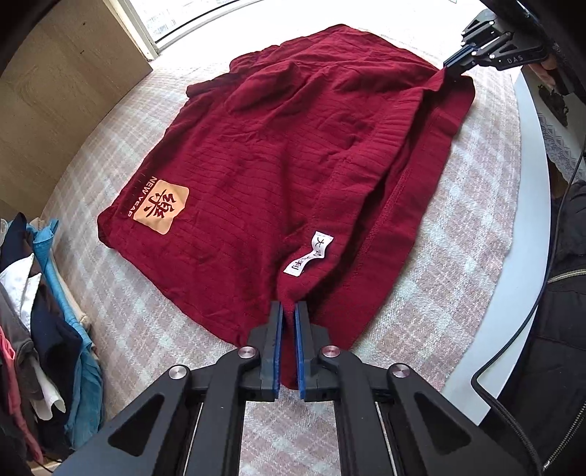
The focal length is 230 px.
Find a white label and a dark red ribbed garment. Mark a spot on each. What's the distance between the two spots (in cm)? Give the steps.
White label: pixel (310, 258), depth ≈ 13.3 cm
Dark red ribbed garment: pixel (293, 147), depth ≈ 16.5 cm
Gap across the image ≈ 8.6 cm
Depth gap = 16.5 − 13.3 = 3.2 cm
Straight-line distance = √(gap across the image² + depth gap²) = √(8.6² + 3.2²) = 9.2 cm
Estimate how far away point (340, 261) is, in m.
0.140
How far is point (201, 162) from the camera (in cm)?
17.2
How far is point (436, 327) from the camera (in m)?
0.125
